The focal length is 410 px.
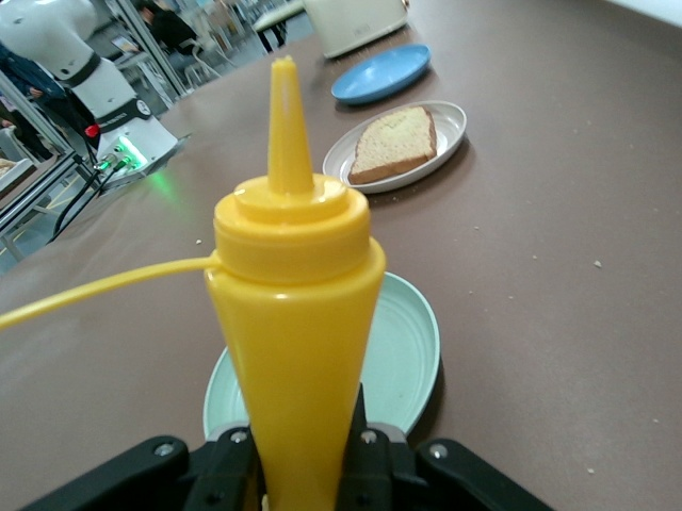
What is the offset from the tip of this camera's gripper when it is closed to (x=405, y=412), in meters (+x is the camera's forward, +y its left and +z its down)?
(0.119, -0.053, 0.047)

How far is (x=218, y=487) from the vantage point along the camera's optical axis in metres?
0.09

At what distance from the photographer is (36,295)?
2.356 feet

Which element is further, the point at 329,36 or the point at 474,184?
the point at 329,36

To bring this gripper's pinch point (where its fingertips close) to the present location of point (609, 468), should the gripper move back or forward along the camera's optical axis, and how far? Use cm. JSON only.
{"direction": "forward", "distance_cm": 5.5}

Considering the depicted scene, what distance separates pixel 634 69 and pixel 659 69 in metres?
0.03

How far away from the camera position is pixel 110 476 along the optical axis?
100 millimetres

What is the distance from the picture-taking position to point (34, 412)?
46.7 centimetres

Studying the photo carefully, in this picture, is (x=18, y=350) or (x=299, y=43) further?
(x=299, y=43)

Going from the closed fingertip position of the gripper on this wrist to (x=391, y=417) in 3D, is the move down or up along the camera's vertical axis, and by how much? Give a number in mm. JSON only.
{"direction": "down", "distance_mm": 51}

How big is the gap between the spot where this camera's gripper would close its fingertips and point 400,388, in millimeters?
149

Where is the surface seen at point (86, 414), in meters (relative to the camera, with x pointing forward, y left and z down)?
(0.427, 0.269, 0.165)

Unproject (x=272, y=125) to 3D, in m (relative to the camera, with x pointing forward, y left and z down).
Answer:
(0.087, 0.015, -0.028)

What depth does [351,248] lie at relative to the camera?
89 mm

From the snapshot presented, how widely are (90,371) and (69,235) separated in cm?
53.1

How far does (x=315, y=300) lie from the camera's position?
0.284ft

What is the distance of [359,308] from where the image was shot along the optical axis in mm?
93

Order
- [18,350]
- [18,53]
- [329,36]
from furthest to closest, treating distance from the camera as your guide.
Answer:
[329,36]
[18,53]
[18,350]

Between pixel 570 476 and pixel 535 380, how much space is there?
6.0cm

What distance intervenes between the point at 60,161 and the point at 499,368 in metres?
2.08

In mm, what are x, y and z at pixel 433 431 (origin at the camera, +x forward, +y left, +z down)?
(271, -59, 115)

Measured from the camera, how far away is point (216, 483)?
0.300ft

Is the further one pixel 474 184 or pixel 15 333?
pixel 15 333

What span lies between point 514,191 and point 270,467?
0.38 m

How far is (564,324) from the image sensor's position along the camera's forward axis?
0.29m

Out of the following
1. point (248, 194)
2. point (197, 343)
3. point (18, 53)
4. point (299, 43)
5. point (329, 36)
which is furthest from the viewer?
point (299, 43)
